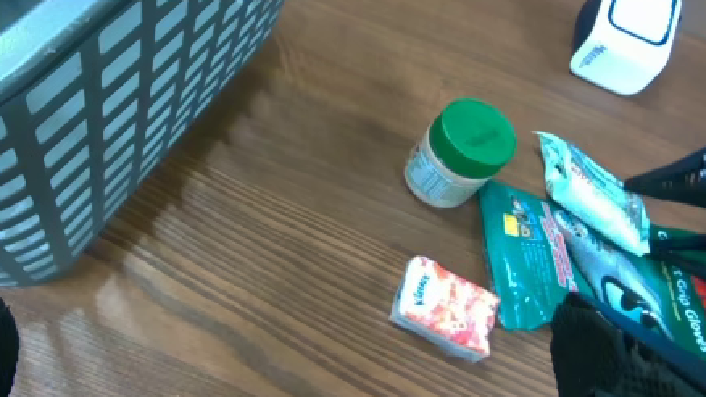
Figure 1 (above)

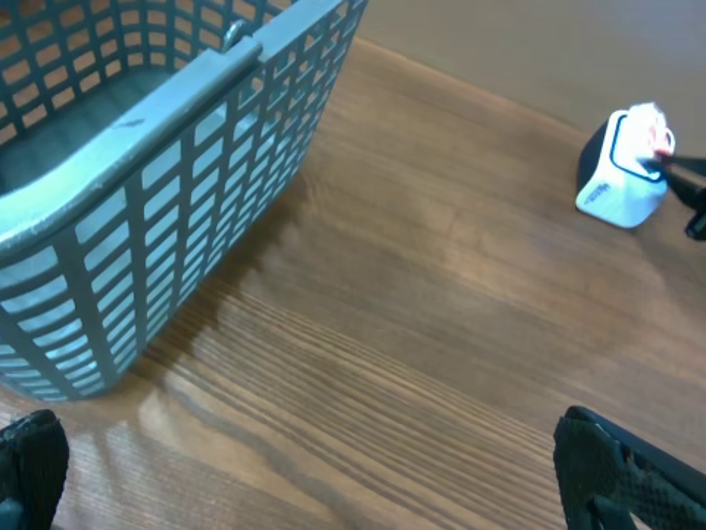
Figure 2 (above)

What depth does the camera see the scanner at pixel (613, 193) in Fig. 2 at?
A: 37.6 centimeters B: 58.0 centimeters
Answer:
B: 58.0 centimeters
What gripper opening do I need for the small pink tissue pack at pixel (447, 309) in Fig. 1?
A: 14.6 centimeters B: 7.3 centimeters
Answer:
B: 7.3 centimeters
